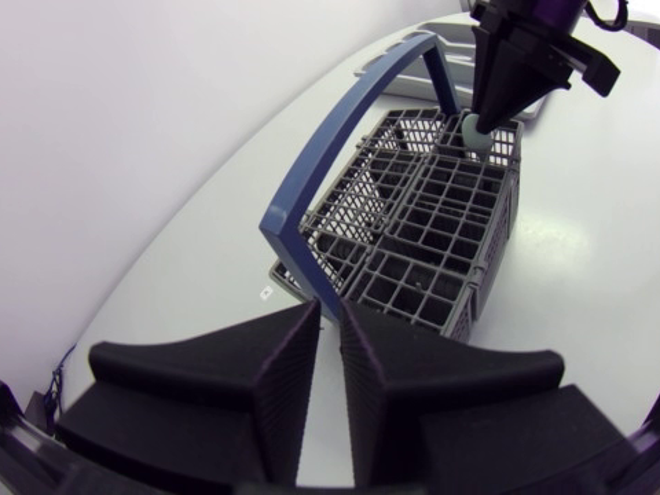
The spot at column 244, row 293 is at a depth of 16.5in.
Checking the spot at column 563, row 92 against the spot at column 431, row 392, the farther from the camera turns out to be the spot at column 563, row 92.
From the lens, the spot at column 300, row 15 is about 24.6in away.
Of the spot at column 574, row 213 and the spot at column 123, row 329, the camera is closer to the spot at column 574, row 213.
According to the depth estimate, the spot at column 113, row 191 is 20.9in from the camera.
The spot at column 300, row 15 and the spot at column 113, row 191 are 24.1in apart.
